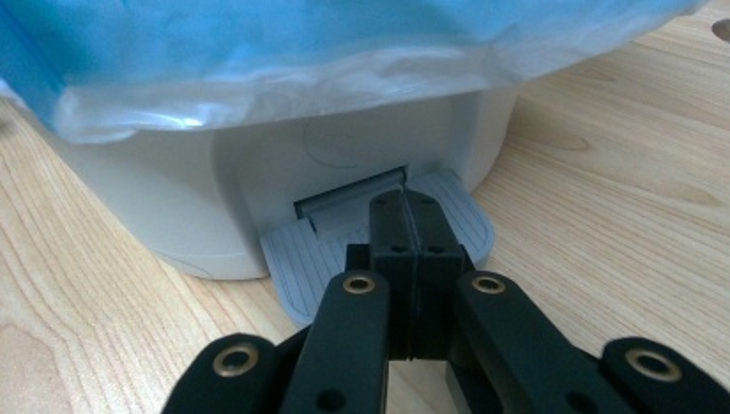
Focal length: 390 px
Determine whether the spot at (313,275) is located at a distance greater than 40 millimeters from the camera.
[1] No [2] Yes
[2] Yes
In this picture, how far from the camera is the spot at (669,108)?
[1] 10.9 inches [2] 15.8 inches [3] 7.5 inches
[3] 7.5 inches
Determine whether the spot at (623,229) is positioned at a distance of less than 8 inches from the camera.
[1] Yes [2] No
[1] Yes
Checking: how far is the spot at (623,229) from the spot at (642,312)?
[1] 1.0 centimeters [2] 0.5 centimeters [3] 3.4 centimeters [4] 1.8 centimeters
[3] 3.4 centimeters
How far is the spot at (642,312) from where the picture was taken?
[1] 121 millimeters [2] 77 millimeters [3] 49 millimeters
[1] 121 millimeters
